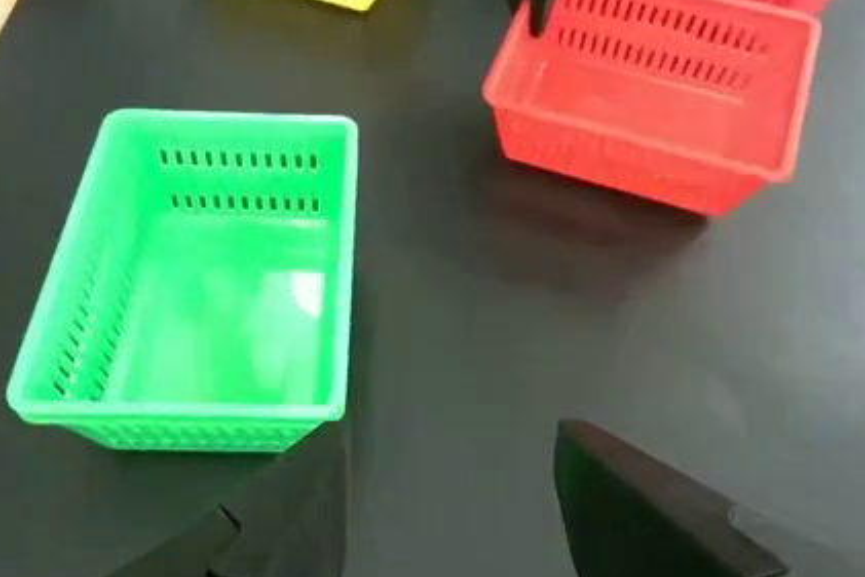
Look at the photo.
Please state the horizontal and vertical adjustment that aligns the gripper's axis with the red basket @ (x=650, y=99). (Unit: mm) The gripper should go 136 mm right and 53 mm up.
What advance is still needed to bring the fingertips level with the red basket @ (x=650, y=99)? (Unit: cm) It's 33.9 cm.
